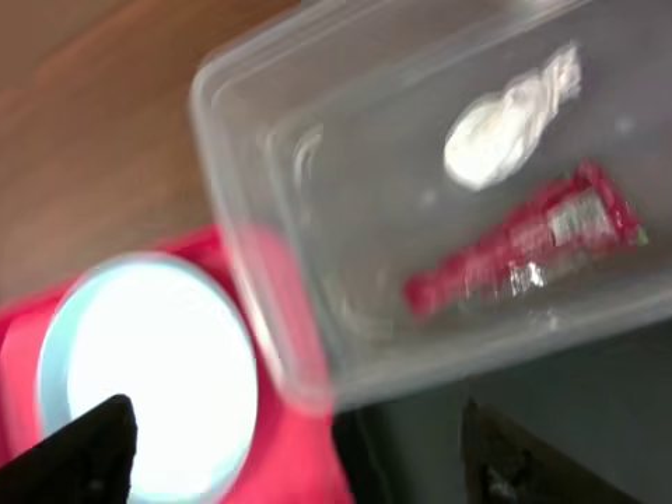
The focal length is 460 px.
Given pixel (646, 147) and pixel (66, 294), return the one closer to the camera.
pixel (646, 147)

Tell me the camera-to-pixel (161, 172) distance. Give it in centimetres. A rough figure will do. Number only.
35

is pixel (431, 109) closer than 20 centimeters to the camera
No.

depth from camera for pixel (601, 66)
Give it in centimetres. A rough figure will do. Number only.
28

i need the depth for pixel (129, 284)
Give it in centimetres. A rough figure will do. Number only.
32

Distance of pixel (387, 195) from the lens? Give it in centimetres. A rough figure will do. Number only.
31

